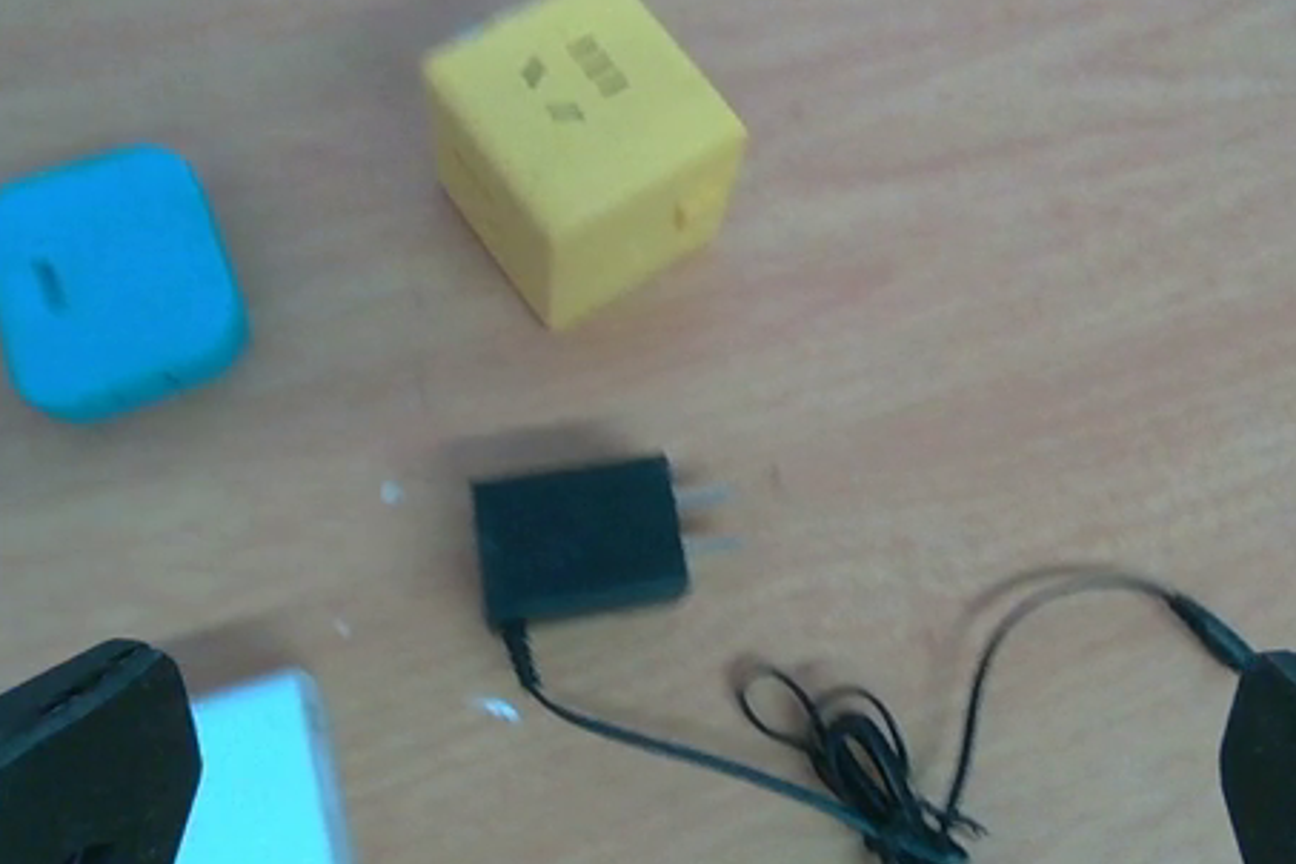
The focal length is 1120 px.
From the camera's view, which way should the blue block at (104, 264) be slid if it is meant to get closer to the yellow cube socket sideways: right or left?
right
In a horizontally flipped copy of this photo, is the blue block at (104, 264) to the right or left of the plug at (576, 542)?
right
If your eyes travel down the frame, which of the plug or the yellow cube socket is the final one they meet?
the plug
